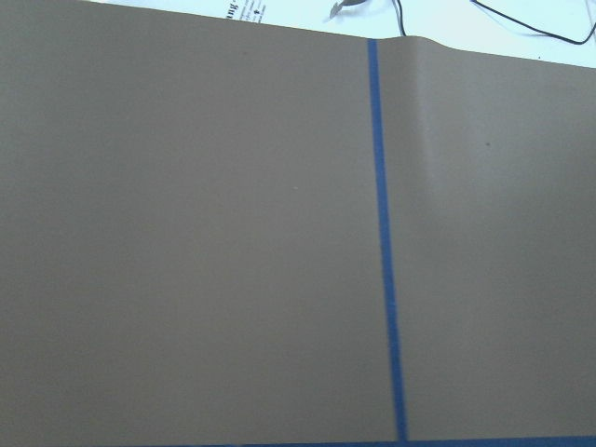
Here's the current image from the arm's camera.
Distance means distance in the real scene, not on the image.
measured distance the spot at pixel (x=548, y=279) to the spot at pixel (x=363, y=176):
202 mm
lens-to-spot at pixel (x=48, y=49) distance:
389 mm
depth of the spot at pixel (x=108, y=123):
380 mm
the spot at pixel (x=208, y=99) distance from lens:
403 mm
